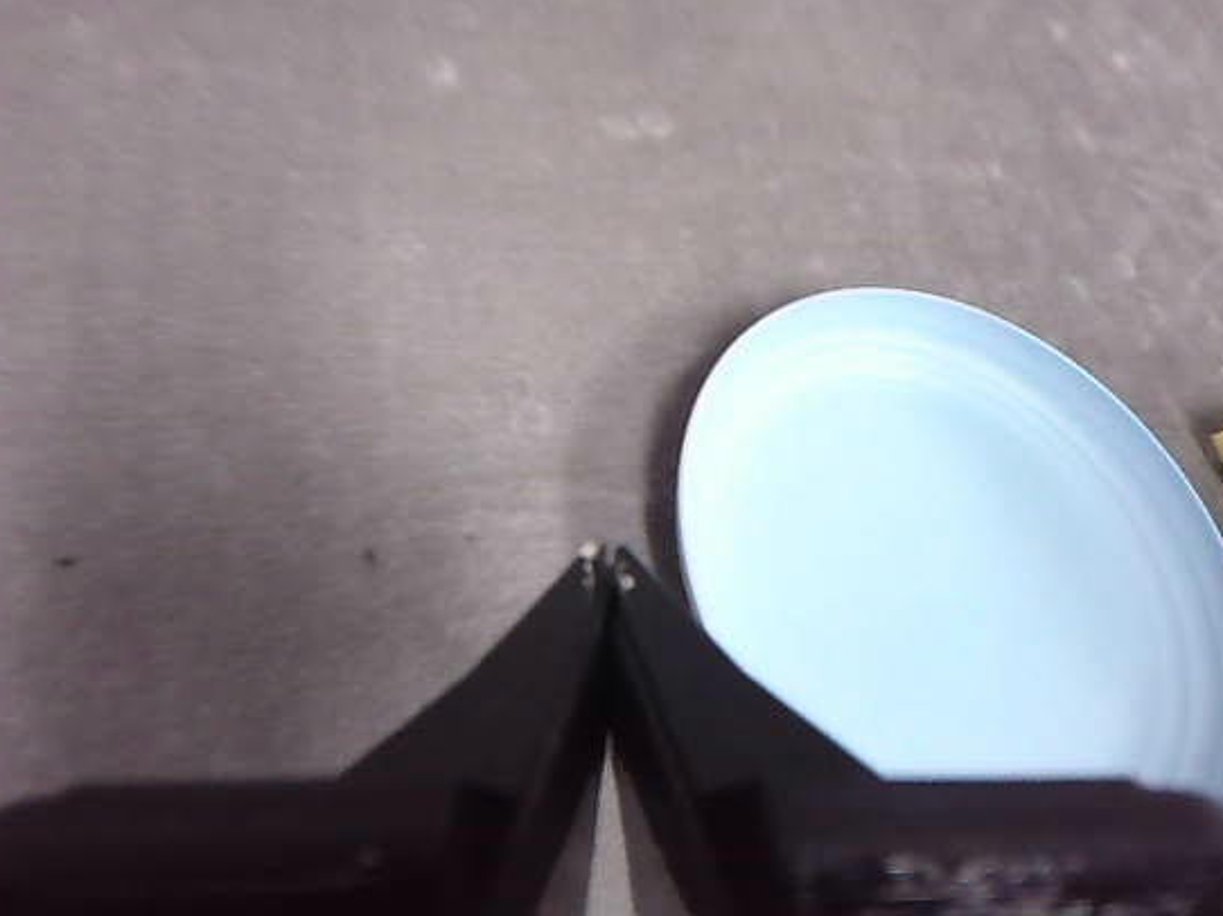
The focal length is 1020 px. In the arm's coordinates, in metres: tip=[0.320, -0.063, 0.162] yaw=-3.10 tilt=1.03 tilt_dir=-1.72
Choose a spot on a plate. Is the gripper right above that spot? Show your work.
Plate: pixel (951, 535)
Going straight down, the gripper lands at: (423, 848)
Offset right in the image ~ 0.167 m
Offset up in the image ~ 0.106 m
Image right, in the arm's axes = (cos(yaw), sin(yaw)) = (cos(-3.10), sin(-3.10)) = (-0.999, -0.042)
Image up, in the arm's axes = (-sin(yaw), cos(yaw)) = (0.042, -0.999)
Move = offset right * image right + offset up * image up = 0.167 * (-0.999, -0.042) + 0.106 * (0.042, -0.999) = (-0.162, -0.113) m
Goal = tip + move = (0.320, -0.063) + (-0.162, -0.113) = (0.158, -0.176) m
Distance to move = sqrt((-0.162)**2 + (-0.113)**2) = 0.198 m
Lined up (within 0.02 m)? 0.198 >= 0.02, so no
